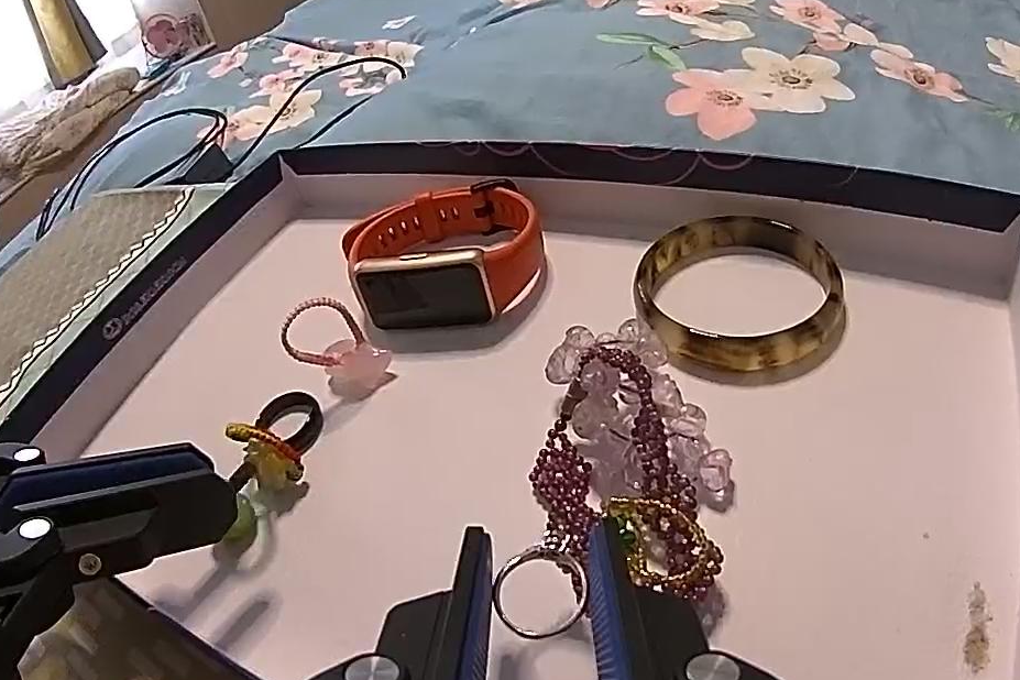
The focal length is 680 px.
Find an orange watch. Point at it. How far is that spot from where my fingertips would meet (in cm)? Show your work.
Where the fingertips would meet: at (541, 567), depth ≈ 12.9 cm
Orange watch: at (406, 287), depth ≈ 20.2 cm
Forward = object depth - fingertip depth = 20.2 - 12.9 = 7.3 cm
Right of the fingertips ≈ -4.0 cm
Down from the fingertips ≈ -6.5 cm
Straight-line distance = √(forward² + right² + down²) = √(7.3² + (-4.0)² + (-6.5)²) = 10.6 cm
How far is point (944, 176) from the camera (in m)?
0.333
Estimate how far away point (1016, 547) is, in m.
0.122
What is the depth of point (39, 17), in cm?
164.5
